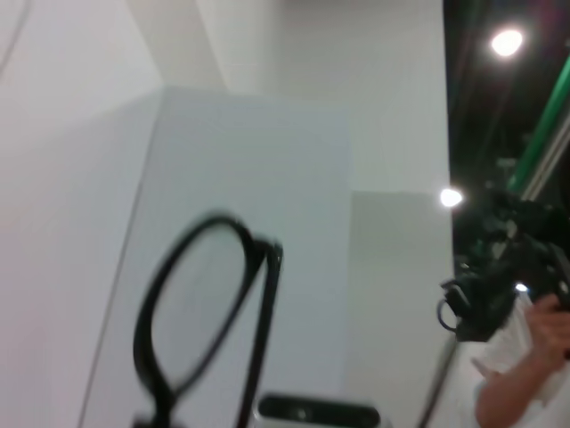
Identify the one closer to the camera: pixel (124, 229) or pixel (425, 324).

pixel (124, 229)

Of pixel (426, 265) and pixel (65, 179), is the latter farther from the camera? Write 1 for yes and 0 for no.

0

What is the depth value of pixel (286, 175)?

~935 mm

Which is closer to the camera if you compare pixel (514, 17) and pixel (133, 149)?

pixel (133, 149)

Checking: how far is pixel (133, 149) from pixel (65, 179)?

~202 mm

